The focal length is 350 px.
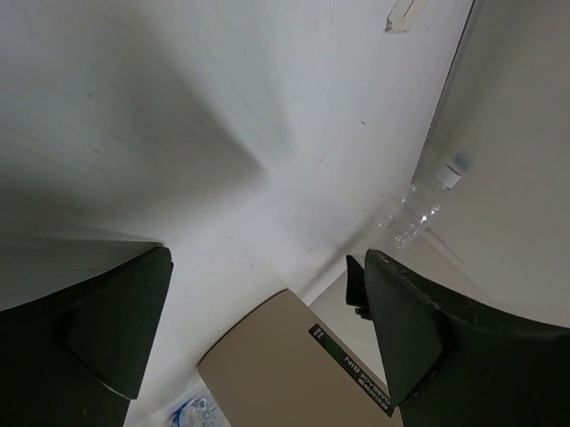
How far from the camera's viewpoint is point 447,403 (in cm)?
7.6

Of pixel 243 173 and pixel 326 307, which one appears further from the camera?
pixel 326 307

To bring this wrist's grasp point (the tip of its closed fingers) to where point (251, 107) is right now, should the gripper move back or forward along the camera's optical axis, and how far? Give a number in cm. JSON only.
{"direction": "back", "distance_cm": 3.1}

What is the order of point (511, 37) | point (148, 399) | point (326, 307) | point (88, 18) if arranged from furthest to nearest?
point (326, 307) > point (148, 399) > point (511, 37) > point (88, 18)

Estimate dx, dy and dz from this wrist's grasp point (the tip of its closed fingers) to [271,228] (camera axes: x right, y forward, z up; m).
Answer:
(0.001, 0.081, 0.009)

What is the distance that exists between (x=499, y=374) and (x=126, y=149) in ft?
0.318

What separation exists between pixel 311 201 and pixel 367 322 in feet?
2.701

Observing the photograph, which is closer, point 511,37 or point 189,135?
point 189,135

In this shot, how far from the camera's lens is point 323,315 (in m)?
1.009

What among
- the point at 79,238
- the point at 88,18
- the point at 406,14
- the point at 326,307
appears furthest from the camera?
the point at 326,307

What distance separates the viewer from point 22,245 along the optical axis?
0.309ft

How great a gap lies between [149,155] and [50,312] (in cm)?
4.8

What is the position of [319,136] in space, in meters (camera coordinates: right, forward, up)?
(0.021, 0.175, 0.040)

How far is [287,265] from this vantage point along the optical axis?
0.354 metres

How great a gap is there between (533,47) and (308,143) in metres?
0.199

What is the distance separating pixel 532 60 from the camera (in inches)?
9.98

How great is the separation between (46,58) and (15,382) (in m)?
0.061

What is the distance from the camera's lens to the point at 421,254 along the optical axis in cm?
96.8

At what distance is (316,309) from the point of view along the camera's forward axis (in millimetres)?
1017

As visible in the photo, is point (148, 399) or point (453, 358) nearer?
point (453, 358)

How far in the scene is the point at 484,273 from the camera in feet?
2.657

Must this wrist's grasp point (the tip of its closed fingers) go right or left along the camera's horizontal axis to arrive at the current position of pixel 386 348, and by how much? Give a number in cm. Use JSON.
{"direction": "right", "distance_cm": 4.2}

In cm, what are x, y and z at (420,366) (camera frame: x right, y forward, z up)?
(3.7, 8.9, -3.8)

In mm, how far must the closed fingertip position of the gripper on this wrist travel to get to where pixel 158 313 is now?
48

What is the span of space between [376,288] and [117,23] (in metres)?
0.113

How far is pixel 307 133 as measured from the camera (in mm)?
164

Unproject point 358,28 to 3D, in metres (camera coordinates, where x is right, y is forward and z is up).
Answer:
(0.029, 0.127, 0.069)
